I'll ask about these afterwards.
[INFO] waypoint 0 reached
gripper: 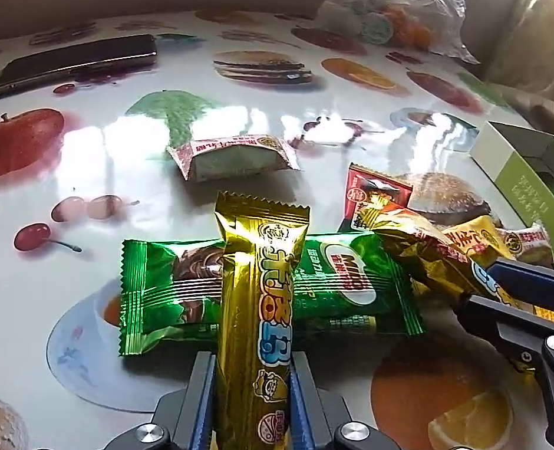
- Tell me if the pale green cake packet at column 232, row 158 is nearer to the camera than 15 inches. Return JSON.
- {"result": true}
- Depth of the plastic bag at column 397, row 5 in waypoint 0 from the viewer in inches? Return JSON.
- {"result_in": 16.7}
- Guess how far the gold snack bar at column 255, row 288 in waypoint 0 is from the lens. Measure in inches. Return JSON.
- {"result_in": 4.3}
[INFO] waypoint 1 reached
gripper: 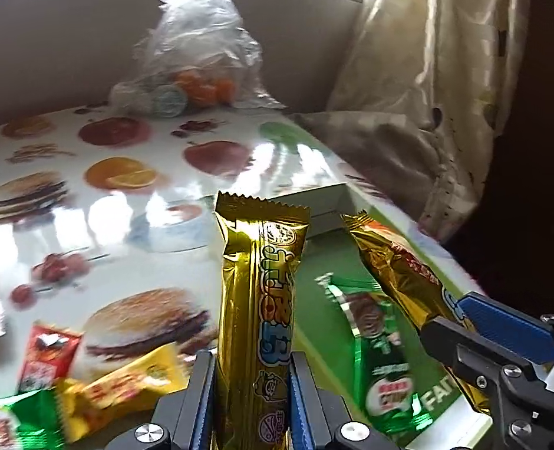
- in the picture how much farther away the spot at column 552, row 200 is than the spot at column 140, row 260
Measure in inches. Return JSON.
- {"result_in": 17.5}
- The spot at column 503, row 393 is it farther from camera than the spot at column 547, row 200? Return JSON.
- {"result": false}
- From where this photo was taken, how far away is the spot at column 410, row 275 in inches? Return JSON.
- {"result_in": 5.9}
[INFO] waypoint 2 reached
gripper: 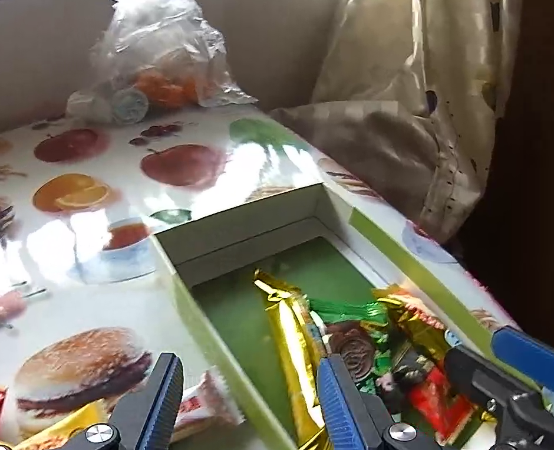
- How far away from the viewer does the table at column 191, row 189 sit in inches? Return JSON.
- {"result_in": 12.8}
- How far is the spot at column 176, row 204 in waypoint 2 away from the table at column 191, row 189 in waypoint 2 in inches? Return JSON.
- {"result_in": 1.0}
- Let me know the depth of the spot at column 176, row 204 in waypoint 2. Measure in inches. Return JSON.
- {"result_in": 12.0}
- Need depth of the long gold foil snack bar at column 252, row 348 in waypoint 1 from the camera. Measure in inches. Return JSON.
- {"result_in": 3.9}
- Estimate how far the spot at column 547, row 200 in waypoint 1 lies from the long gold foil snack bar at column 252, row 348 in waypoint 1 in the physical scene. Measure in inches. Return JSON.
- {"result_in": 36.7}
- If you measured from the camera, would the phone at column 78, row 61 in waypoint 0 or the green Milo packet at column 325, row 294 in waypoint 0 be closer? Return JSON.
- {"result": "green Milo packet"}
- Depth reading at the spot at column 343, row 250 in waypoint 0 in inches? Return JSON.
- {"result_in": 6.2}
